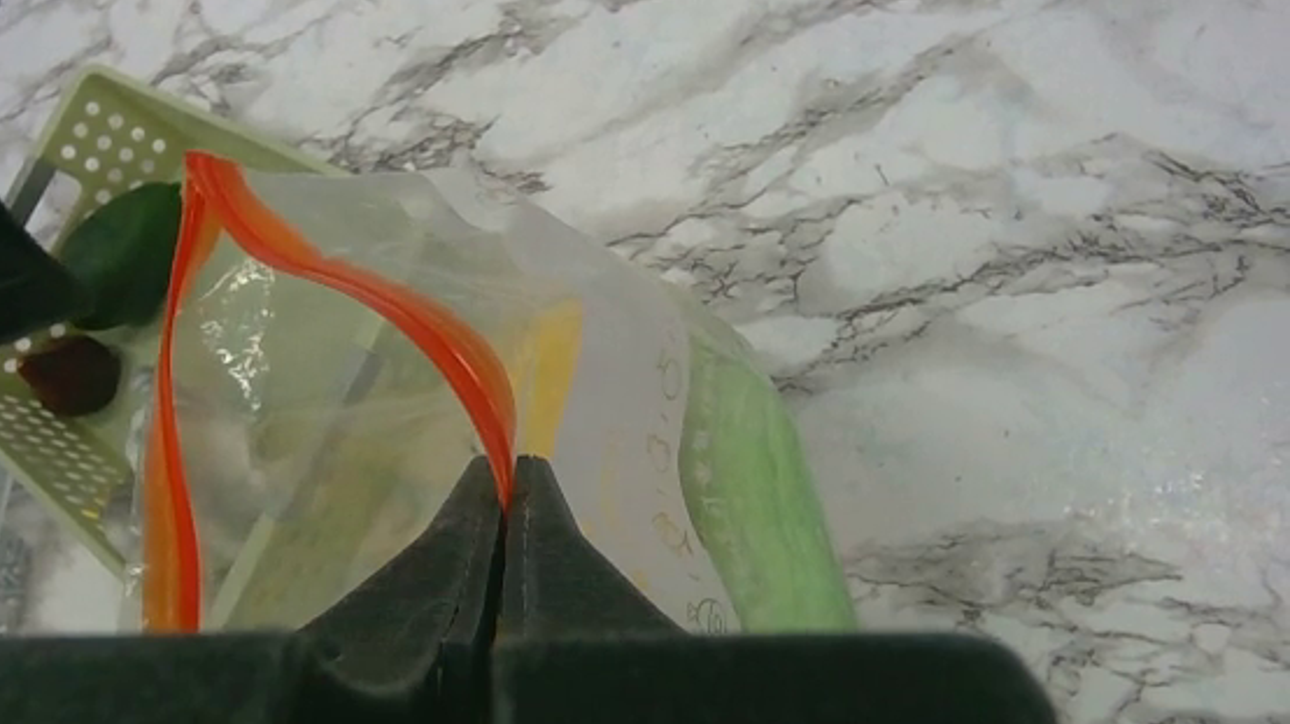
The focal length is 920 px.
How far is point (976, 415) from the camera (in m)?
0.344
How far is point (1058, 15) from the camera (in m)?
0.371
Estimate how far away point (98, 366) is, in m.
0.543
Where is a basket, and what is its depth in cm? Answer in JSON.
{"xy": [117, 133], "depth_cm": 55.0}
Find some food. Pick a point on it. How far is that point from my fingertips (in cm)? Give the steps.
Where the fingertips would meet: pixel (513, 479), depth ≈ 14.9 cm
Food: pixel (117, 250), depth ≈ 52.3 cm
Ahead = object depth − fingertip depth = 52.3 − 14.9 = 37.4 cm
Right of the fingertips ≈ -24.3 cm
Down from the fingertips ≈ -8.2 cm
Straight-line distance = √(ahead² + right² + down²) = √(37.4² + (-24.3)² + (-8.2)²) = 45.3 cm
